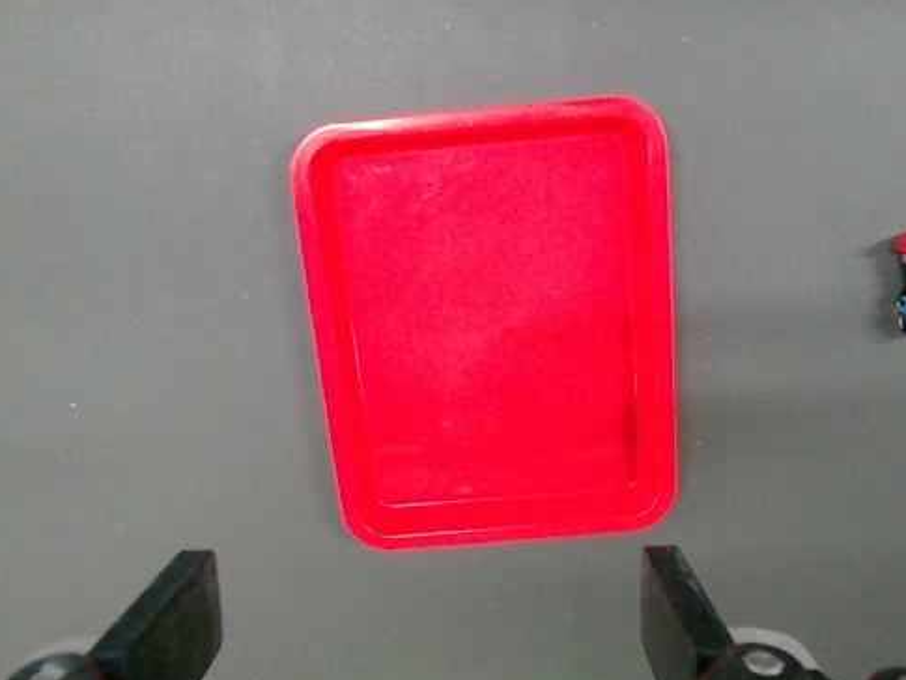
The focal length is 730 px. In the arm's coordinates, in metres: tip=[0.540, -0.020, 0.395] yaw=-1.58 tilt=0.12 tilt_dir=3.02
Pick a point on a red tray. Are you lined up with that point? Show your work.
Red tray: pixel (494, 322)
Spot straight below the gripper: (471, 292)
Gap right in the image ≈ 0.016 m
Gap up in the image ≈ -0.023 m
Image right, in the arm's axes = (cos(yaw), sin(yaw)) = (cos(-1.58), sin(-1.58)) = (-0.009, -1.000)
Image up, in the arm's axes = (-sin(yaw), cos(yaw)) = (1.000, -0.009)
Move = gap right × image right + gap up × image up = 0.016 × (-0.009, -1.000) + (-0.023) × (1.000, -0.009) = (-0.023, -0.016) m
New position = tip + move = (0.540, -0.020) + (-0.023, -0.016) = (0.517, -0.036) m
Length of the move = √((-0.023)² + (-0.016)²) = 0.028 m
Lined up (within 0.02 m)? 0.028 ≥ 0.02, so no
